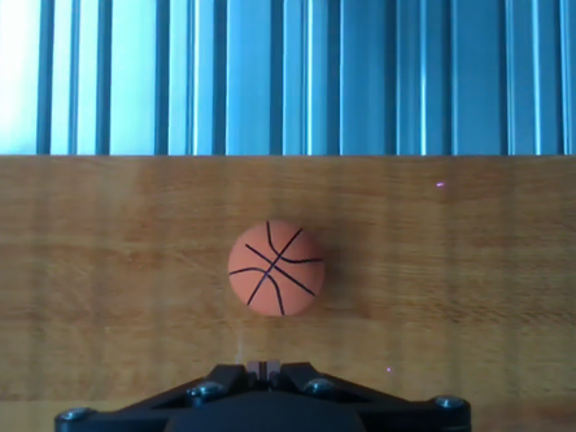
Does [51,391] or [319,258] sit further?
[51,391]

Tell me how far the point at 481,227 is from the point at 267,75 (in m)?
0.18

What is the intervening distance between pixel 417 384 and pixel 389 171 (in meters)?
0.14

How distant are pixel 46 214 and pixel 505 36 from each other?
13.19 inches

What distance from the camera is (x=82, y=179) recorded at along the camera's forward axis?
0.39m

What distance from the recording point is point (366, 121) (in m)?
0.40

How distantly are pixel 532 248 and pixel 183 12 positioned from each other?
28.6 cm

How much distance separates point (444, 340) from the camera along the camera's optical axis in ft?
1.29

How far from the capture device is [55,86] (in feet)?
1.29

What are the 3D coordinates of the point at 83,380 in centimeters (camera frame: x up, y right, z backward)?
(-10.7, -13.3, -38.1)

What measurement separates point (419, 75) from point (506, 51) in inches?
2.47

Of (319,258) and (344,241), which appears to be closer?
(319,258)

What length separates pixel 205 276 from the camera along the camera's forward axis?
0.39 m

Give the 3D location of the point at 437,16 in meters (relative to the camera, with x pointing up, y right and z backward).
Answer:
(0.139, 0.104, -0.409)

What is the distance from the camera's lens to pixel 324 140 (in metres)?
0.40

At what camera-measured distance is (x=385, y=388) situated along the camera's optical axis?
1.278 ft

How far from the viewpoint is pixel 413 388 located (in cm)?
39.0

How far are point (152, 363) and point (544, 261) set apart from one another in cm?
26.9

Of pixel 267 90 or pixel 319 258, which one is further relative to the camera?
pixel 267 90

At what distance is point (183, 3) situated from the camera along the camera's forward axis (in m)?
0.40

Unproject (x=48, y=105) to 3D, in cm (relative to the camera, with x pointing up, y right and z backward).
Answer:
(7.5, -16.2, -39.4)
